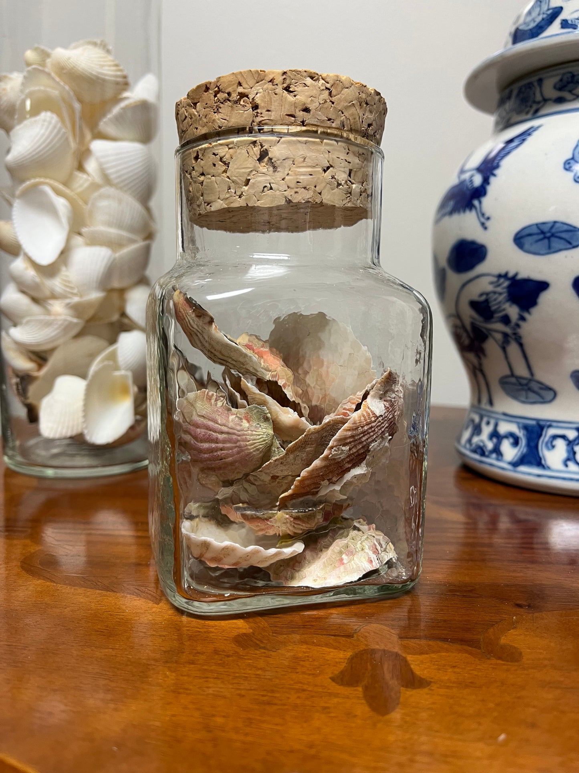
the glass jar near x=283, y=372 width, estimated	9.7 cm
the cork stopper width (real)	6.8 cm
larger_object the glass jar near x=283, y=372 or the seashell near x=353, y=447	the glass jar
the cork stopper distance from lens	28.3 cm
